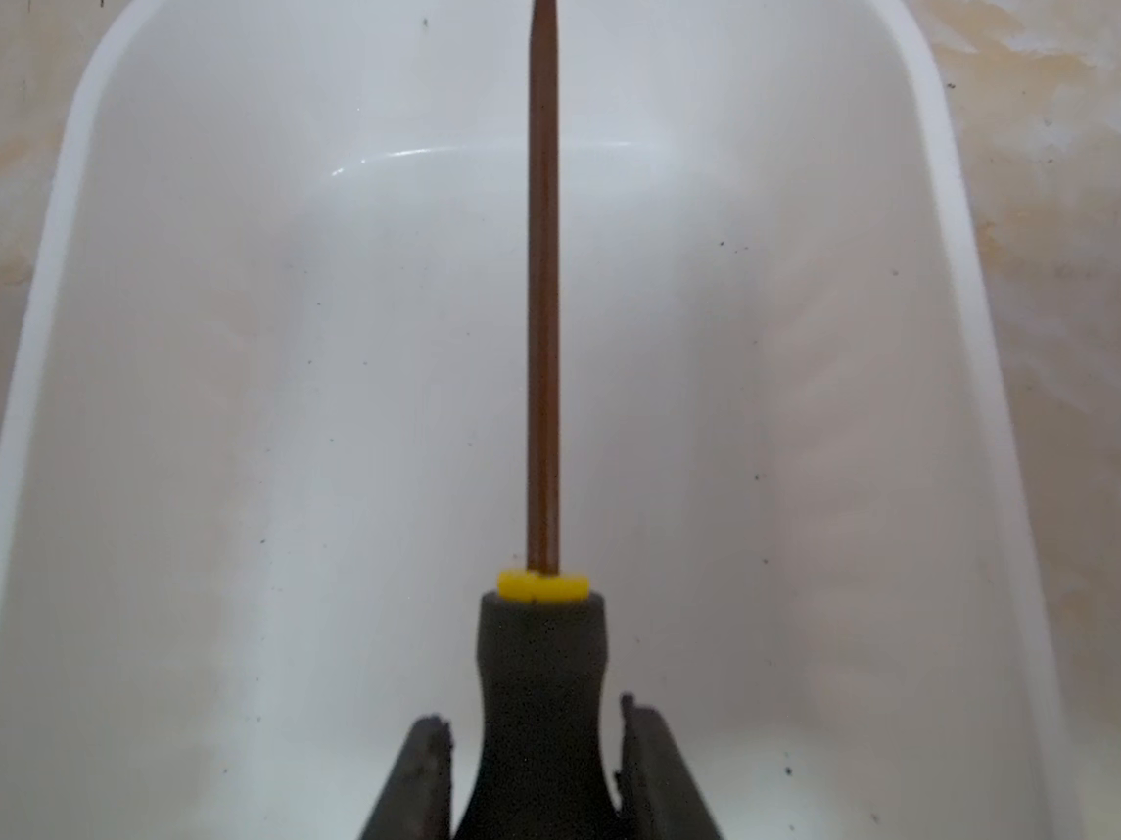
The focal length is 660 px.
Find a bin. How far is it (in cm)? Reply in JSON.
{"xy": [155, 125], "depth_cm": 13.8}
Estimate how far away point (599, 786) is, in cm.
7.8
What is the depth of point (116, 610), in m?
0.127
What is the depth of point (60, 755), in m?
0.114
